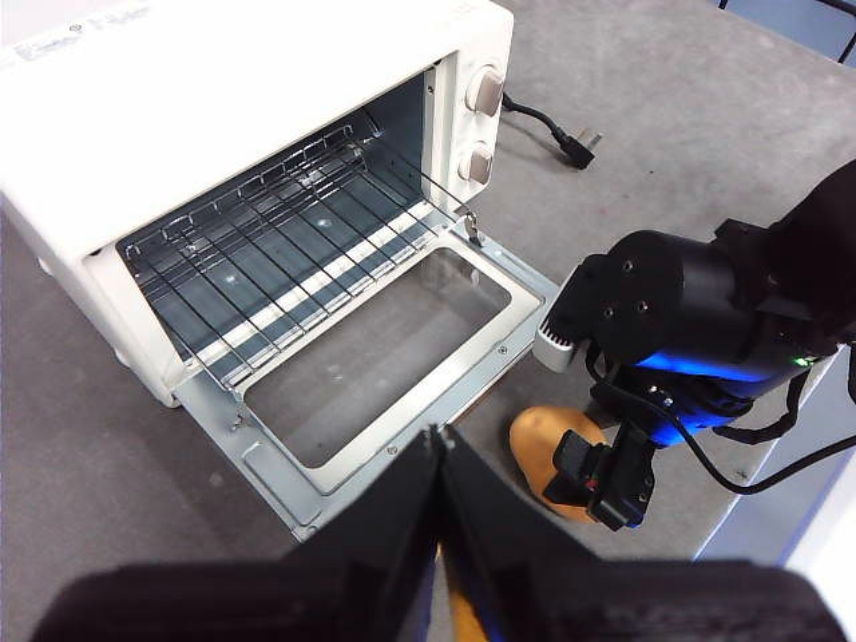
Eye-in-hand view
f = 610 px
[request] By how much, and which way, is the potato @ x=542, y=448 off to the side of the gripper? A rough figure will do.
[reply] Right by 74 mm
[request] Determine if the end effector, advanced 400 mm along its pointing direction, would still be short of the potato @ x=542, y=448. Return a boolean.
[reply] False
